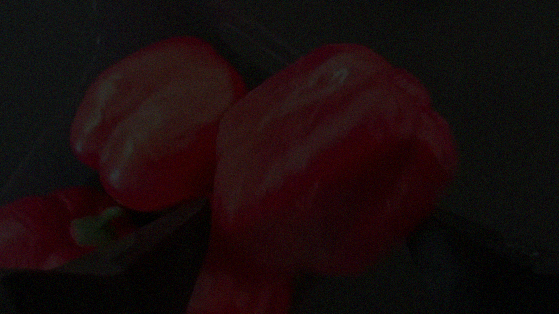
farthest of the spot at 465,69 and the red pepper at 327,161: the spot at 465,69
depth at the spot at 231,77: 11.8 cm
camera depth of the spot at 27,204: 12.0 cm
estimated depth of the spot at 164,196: 10.7 cm
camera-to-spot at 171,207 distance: 11.3 cm
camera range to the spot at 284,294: 11.2 cm
